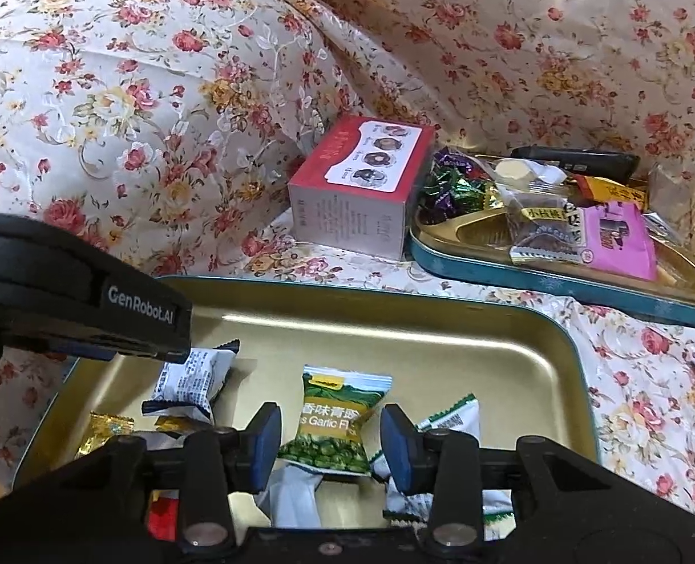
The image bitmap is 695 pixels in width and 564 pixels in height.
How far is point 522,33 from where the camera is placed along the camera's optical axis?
32.4 cm

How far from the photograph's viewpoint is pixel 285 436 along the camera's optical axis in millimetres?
232

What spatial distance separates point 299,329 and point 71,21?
1.003 feet

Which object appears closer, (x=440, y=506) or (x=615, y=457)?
(x=440, y=506)

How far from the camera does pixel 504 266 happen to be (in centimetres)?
30.3

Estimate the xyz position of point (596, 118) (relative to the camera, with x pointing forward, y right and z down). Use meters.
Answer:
(0.366, 0.259, -0.174)

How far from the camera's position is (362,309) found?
0.282 metres

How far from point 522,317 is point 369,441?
125 millimetres

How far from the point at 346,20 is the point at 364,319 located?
312mm

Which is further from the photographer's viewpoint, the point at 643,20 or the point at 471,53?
the point at 471,53

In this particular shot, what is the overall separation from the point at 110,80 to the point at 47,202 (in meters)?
0.103

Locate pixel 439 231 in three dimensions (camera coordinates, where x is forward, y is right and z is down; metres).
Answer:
(0.325, 0.072, -0.040)

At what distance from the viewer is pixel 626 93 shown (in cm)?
32.2

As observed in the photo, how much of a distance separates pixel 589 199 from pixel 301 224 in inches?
10.12

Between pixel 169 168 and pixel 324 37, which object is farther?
pixel 324 37

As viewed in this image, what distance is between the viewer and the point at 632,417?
21.9cm

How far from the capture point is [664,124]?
32.4 centimetres

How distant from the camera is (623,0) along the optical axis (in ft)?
0.830

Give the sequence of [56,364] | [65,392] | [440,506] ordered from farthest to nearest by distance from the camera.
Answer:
1. [56,364]
2. [65,392]
3. [440,506]

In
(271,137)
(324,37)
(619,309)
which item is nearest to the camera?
(619,309)

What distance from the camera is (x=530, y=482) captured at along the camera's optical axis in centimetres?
6.9

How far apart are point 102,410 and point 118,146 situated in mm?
175

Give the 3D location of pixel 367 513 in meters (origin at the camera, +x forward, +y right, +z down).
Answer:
(0.195, 0.011, 0.118)
